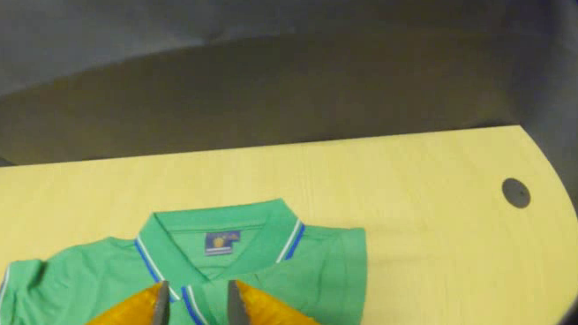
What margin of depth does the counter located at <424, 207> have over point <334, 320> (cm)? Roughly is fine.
10cm
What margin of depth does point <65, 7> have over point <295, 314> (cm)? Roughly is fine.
8cm
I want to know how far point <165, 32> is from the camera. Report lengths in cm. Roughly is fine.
23cm
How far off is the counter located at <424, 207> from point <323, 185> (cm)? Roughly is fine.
13cm
